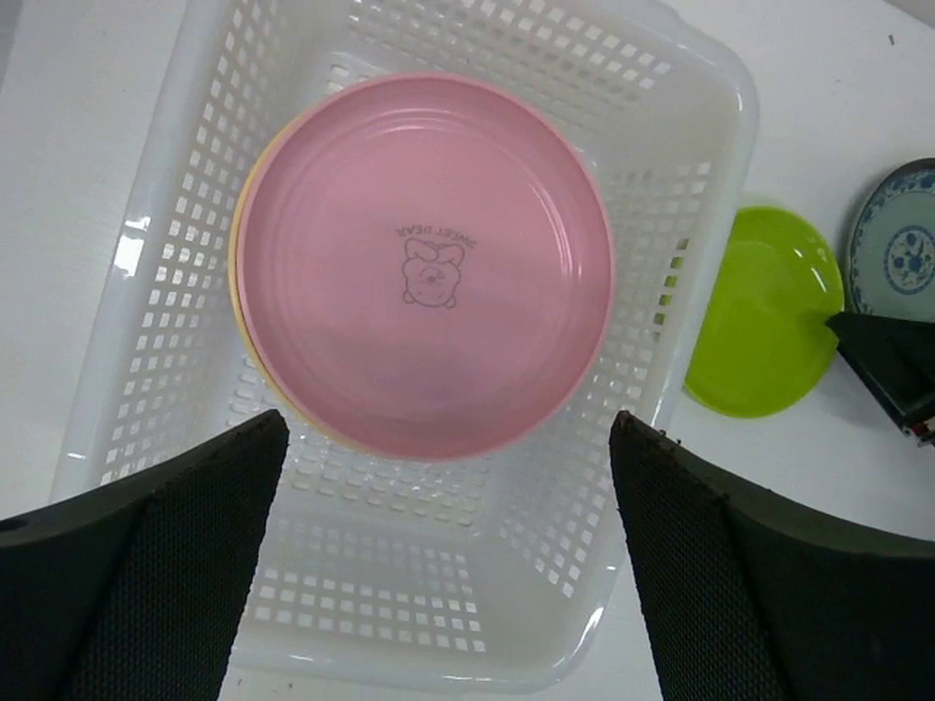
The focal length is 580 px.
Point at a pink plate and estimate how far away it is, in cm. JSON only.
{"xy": [424, 263], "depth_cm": 30.9}
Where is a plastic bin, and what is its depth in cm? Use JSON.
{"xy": [685, 146], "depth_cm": 31.0}
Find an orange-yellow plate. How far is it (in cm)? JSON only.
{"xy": [234, 262], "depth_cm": 26.5}
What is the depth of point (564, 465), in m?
0.34
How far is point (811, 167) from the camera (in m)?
0.42
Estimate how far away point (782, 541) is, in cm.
6.9
